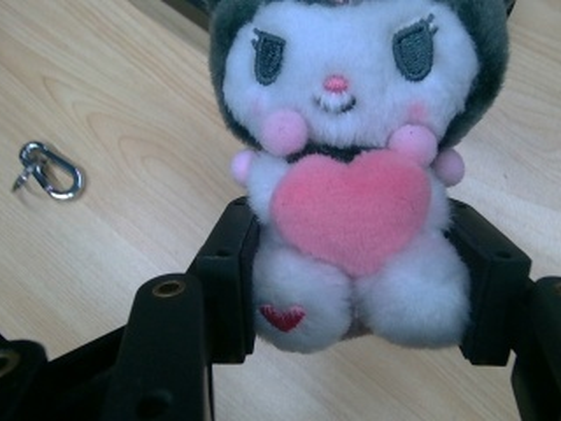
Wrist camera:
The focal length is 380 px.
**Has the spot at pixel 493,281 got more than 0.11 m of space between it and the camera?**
no

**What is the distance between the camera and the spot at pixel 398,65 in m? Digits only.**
0.065

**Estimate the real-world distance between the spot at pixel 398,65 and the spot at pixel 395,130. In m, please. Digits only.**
0.011

